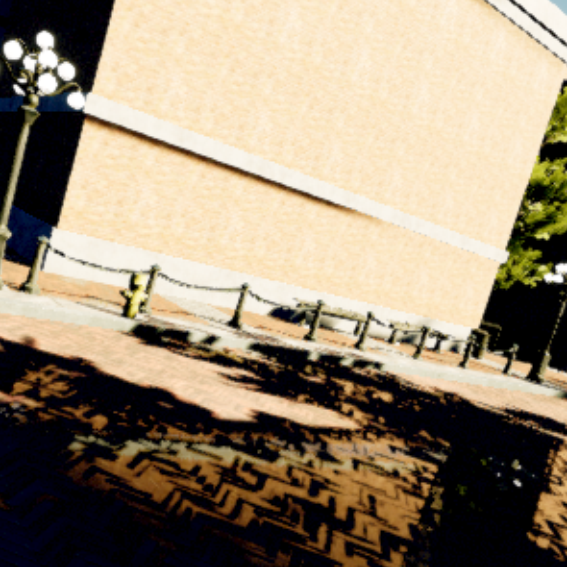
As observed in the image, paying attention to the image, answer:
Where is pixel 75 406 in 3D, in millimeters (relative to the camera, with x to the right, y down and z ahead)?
(-1909, 1131, 5428)

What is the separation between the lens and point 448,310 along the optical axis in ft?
64.4

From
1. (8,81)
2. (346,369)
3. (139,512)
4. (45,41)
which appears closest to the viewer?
(139,512)

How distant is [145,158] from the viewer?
1240 cm

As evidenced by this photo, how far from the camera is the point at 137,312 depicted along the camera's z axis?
33.8ft

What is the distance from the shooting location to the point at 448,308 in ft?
64.4

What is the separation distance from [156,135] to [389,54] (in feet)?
22.0

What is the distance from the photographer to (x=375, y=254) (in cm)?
1712

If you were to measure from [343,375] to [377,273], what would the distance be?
6.80 meters

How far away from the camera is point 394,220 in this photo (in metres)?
17.1

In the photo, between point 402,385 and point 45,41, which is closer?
point 45,41

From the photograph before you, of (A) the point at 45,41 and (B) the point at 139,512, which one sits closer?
(B) the point at 139,512

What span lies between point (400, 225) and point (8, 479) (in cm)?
1464

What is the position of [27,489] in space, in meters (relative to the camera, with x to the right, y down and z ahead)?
(-1.64, 1.32, 3.75)

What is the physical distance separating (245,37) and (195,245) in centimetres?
454

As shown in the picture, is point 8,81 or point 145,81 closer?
point 145,81

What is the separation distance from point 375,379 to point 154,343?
4557 millimetres

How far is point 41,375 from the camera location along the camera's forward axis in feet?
19.5

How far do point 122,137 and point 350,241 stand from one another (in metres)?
6.87

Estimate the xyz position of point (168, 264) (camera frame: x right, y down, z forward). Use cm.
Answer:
(-254, -40, 1316)

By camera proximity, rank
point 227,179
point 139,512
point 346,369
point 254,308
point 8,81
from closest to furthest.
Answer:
1. point 139,512
2. point 346,369
3. point 227,179
4. point 254,308
5. point 8,81

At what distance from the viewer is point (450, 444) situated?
840 centimetres

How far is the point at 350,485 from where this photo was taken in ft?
18.7
